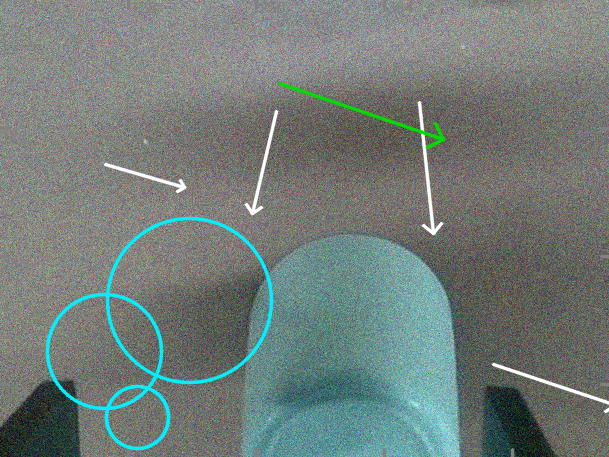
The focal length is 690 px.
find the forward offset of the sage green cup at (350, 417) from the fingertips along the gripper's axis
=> 0.6 centimetres.
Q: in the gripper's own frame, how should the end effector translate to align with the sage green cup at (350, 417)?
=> Right: 1.5 centimetres / down: 0.7 centimetres.
